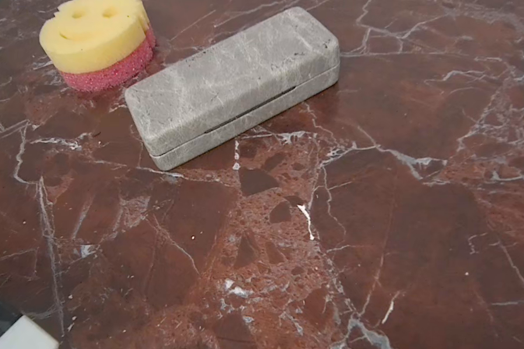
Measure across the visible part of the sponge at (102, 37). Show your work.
True span ≈ 9.4 cm
Edges: (54, 64), (146, 14)
Span in pixels = √((146 - 54)² + (64 - 14)²) = 105 px
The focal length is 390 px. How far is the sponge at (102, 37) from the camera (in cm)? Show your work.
Depth = focal length · true span / span in pixels = 390 · 9.4 / 105 = 34.9 cm
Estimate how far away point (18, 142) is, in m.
0.36
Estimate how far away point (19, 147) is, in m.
0.35
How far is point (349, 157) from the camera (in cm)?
27.6
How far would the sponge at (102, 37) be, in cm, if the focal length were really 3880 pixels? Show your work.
Depth = focal length · true span / span in pixels = 3880 · 9.4 / 105 = 347.4 cm
